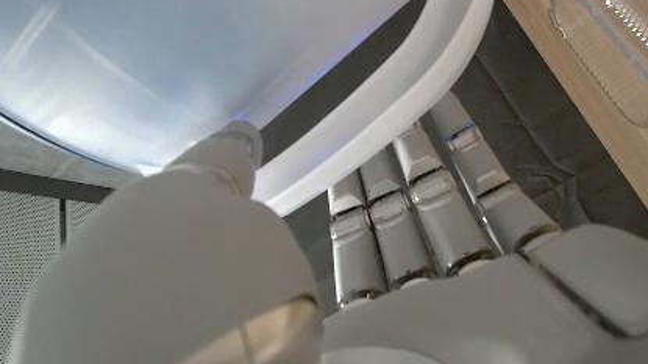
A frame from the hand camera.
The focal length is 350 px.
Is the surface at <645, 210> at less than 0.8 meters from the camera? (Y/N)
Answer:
Y
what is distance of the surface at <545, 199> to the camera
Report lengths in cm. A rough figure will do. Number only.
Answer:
54
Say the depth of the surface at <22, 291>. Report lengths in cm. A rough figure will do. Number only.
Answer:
122
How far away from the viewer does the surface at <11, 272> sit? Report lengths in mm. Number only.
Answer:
1223
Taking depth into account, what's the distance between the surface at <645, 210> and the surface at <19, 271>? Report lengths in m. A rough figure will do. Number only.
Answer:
1.64
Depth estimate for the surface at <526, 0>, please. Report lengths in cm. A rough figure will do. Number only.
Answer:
51
